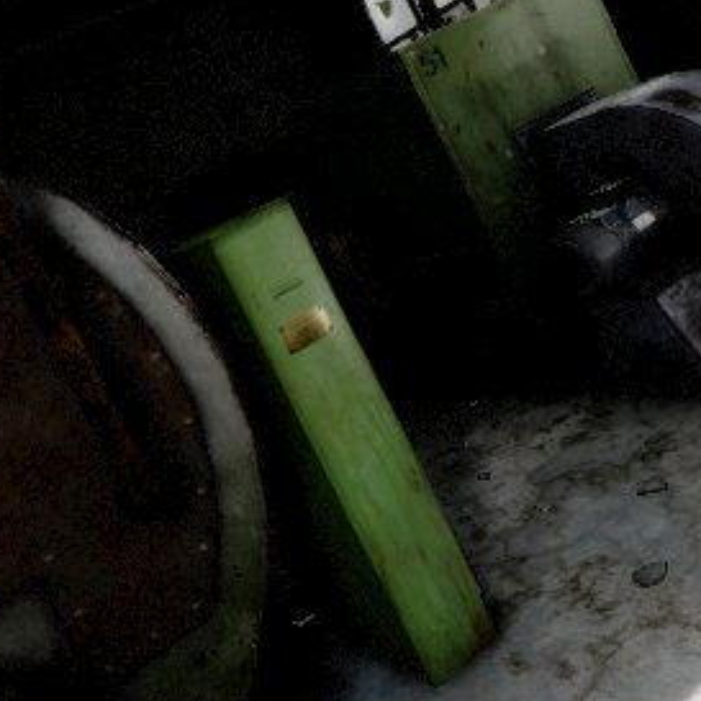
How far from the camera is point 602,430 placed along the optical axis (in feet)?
20.5

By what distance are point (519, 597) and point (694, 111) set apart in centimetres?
327

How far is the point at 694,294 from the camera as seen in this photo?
6042mm

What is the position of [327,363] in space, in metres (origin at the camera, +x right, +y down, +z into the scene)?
(-0.15, 0.05, 4.09)

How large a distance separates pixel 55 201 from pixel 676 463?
3948 millimetres

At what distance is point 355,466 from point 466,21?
397 centimetres

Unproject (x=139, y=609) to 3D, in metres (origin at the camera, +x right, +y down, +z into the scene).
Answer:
(-0.93, 1.11, 3.54)

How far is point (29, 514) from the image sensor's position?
330 cm

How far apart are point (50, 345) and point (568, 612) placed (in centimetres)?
293

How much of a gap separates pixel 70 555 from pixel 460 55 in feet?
15.8

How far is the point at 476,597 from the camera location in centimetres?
449

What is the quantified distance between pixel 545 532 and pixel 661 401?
5.11 ft

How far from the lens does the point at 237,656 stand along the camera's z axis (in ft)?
12.5

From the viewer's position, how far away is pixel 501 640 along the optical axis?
452 centimetres

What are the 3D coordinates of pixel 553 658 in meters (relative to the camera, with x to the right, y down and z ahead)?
(0.87, 1.40, 4.26)

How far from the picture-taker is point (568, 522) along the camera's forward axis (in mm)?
5299

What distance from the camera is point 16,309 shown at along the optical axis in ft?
10.7

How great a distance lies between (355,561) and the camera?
4.36 metres
